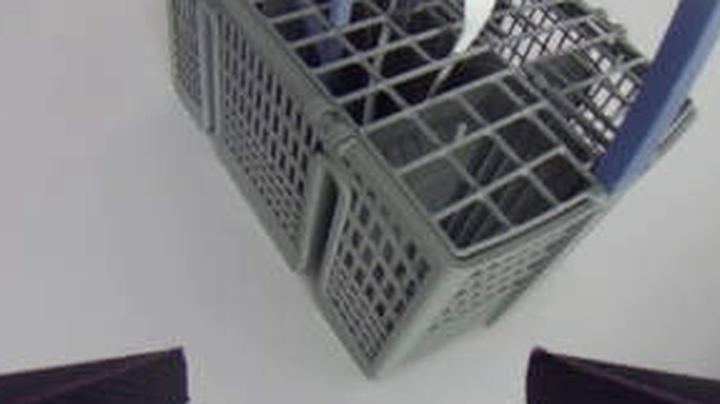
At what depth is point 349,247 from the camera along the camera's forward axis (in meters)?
0.20

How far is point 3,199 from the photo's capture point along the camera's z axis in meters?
0.26

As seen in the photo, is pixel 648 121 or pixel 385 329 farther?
pixel 385 329

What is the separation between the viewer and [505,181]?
6.52 inches

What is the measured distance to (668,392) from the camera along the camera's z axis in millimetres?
61

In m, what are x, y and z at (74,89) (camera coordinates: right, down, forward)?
(-0.174, -0.070, 0.313)

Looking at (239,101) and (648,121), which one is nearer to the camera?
(648,121)

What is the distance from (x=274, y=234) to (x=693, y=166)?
0.31 meters

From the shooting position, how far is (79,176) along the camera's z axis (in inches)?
11.05

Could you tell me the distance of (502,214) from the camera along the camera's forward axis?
16.2 centimetres

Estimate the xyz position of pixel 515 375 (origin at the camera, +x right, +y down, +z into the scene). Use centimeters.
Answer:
(7.5, 8.3, 25.9)

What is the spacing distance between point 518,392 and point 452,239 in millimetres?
133

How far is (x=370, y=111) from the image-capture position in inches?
7.10

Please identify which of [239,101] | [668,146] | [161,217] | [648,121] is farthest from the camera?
[161,217]

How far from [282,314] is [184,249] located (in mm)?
58

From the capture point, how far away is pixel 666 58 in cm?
13.7

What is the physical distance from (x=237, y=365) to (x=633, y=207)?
25.8cm

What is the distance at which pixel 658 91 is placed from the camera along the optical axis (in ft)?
0.47

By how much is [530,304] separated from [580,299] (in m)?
0.03

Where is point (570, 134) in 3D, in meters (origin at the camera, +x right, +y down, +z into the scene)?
(0.071, -0.023, 0.183)

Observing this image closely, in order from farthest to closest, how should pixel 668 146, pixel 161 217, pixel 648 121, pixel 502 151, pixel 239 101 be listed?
pixel 161 217
pixel 239 101
pixel 668 146
pixel 502 151
pixel 648 121

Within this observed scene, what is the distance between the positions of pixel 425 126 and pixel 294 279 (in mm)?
123

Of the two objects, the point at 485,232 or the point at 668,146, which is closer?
the point at 485,232
